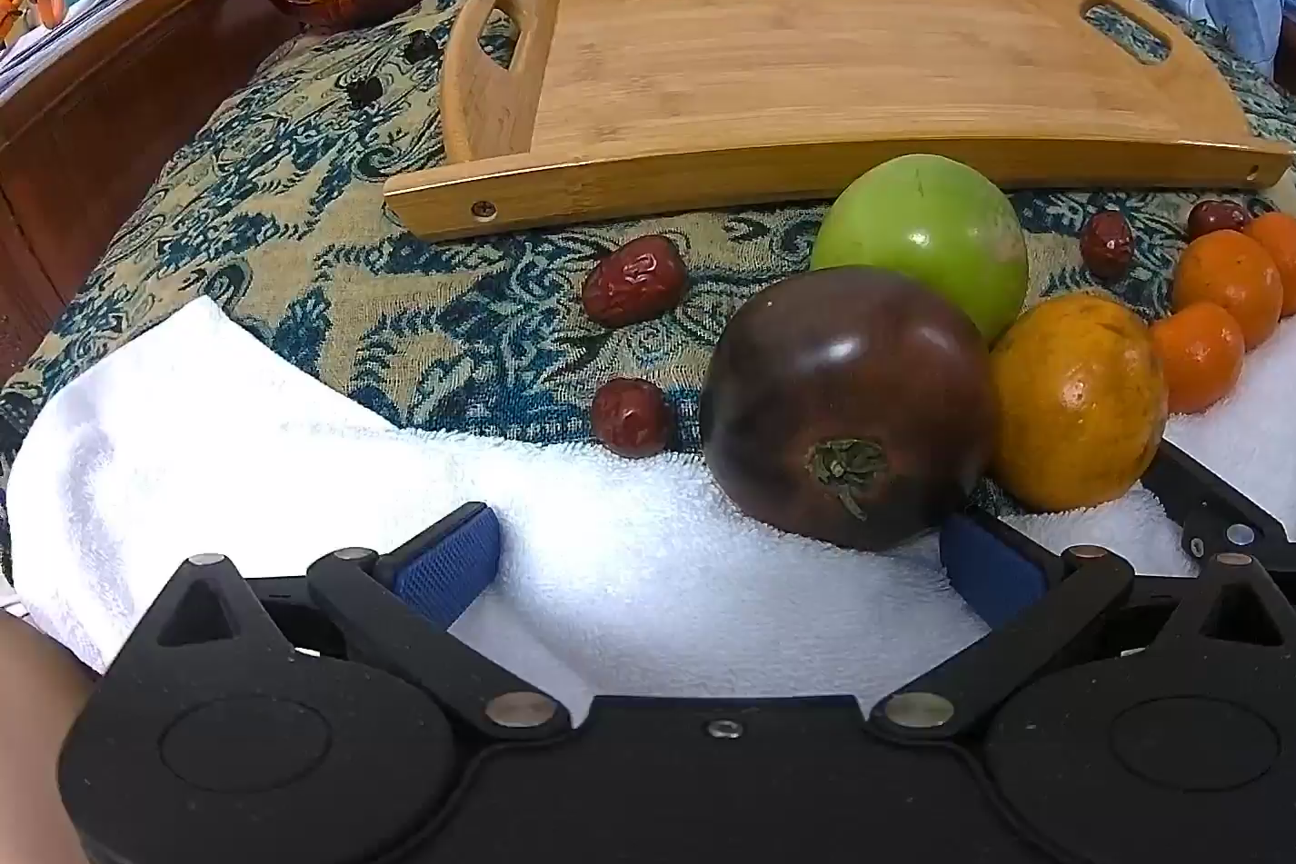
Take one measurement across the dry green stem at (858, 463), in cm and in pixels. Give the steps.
Physical size: about 1.4 cm
Endpoints: (831, 492), (878, 443)
Size in pixels = sqrt((878 - 831)^2 + (492 - 443)^2) = 68 px
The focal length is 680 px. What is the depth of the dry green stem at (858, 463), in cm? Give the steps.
Depth = focal length * physical size / size in pixels = 680 * 1.4 / 68 = 14.0 cm
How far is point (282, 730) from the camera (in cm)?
4.9
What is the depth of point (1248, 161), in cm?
23.0
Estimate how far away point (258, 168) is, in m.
0.27
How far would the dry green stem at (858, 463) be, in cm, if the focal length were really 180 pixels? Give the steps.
Depth = focal length * physical size / size in pixels = 180 * 1.4 / 68 = 3.7 cm
